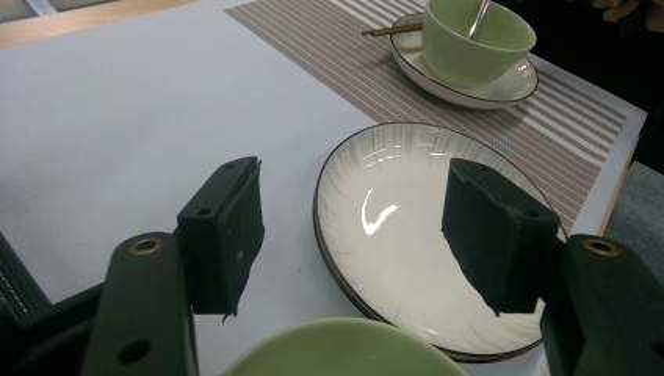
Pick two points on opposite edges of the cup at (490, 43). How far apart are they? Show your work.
Real size ≈ 11.4 cm
Edges: (423, 43), (533, 43)
Size in the image = 533 - 423 = 110 px
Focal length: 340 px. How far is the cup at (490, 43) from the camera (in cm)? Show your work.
Distance = focal length · real size / size in the image = 340 · 11.4 / 110 = 35.2 cm
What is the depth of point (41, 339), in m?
0.062
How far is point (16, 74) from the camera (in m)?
0.297
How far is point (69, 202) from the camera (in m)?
0.233
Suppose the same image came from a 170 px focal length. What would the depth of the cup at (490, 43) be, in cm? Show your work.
Distance = focal length · real size / size in the image = 170 · 11.4 / 110 = 17.6 cm
